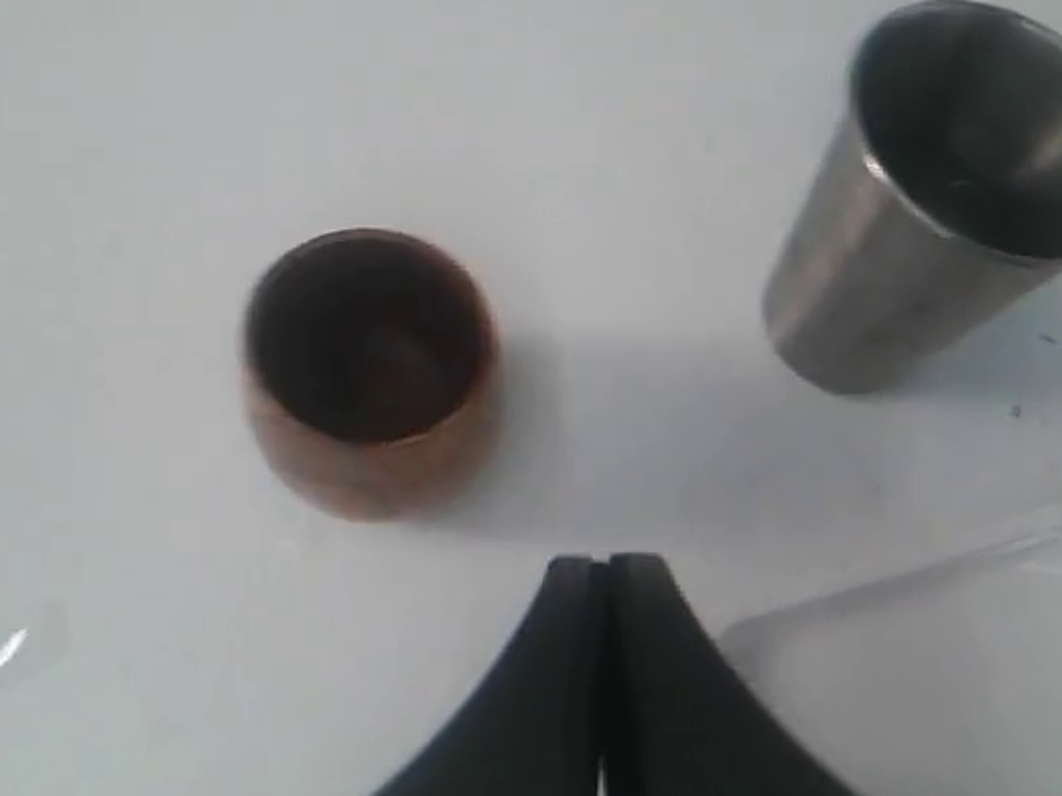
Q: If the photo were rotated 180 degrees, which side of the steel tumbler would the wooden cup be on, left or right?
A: right
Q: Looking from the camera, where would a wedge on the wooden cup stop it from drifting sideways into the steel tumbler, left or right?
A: right
